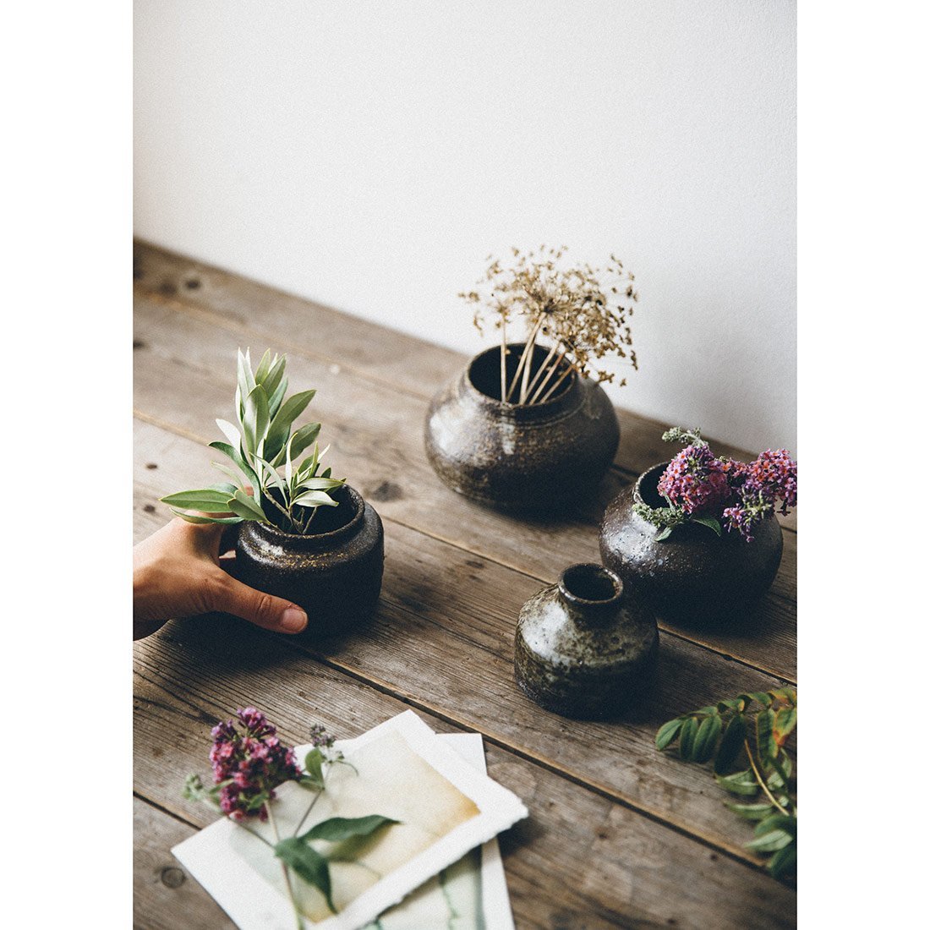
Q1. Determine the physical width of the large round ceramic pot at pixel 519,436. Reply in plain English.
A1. Probably around 132 millimetres.

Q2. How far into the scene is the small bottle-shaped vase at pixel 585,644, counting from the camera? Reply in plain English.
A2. About 944 millimetres.

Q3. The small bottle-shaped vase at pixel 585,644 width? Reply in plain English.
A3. Approximately 85 millimetres.

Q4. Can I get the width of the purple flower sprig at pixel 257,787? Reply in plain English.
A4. Roughly 71 millimetres.

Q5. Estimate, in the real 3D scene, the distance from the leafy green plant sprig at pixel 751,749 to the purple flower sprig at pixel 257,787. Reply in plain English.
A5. About 296 millimetres apart.

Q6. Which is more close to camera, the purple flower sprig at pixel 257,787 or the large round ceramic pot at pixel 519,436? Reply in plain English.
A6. The purple flower sprig, I think.

